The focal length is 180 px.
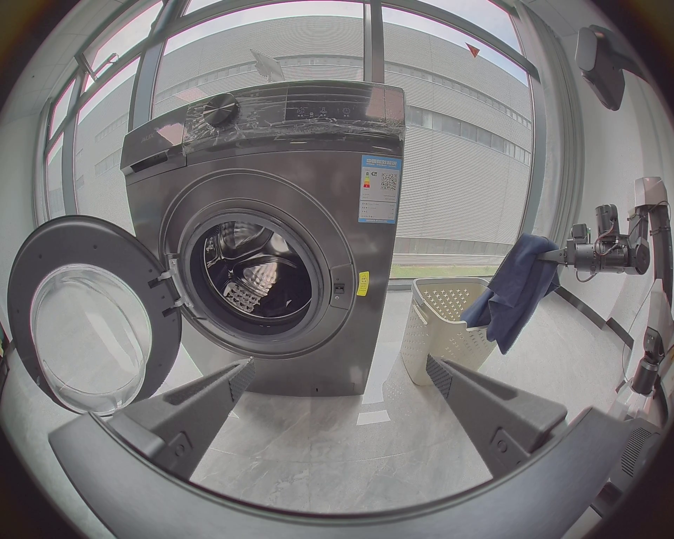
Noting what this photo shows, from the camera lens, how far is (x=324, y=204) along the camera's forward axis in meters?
0.288

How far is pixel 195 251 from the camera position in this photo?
1.098 ft

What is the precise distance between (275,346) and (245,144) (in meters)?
0.445

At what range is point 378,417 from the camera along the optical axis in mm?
494

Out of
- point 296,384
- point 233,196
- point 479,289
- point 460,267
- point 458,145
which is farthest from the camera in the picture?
point 460,267

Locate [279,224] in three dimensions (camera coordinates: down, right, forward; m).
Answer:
(-0.076, -0.098, 0.303)

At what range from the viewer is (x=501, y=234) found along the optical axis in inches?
46.45

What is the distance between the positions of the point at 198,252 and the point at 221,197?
0.162m

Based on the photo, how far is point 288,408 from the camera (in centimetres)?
51.6

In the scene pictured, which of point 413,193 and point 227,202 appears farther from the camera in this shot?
point 413,193

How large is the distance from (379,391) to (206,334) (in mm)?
602

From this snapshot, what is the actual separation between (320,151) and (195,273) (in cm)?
37.5

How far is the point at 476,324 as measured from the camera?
0.450m

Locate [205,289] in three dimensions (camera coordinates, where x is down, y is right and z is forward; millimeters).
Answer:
(52, -333, 400)

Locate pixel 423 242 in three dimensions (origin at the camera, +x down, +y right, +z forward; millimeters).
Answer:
(-180, 587, 1162)

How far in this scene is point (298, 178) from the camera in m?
0.267

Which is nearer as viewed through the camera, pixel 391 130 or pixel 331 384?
pixel 391 130

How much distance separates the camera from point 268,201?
0.945 ft

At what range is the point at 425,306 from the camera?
1.670ft

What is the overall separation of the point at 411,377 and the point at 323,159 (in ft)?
2.496

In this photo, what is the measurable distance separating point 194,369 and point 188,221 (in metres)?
0.671

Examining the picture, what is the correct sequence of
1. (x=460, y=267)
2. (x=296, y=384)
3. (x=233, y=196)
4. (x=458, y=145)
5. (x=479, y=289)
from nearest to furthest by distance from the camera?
(x=233, y=196), (x=296, y=384), (x=479, y=289), (x=458, y=145), (x=460, y=267)

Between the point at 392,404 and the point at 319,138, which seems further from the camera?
the point at 392,404
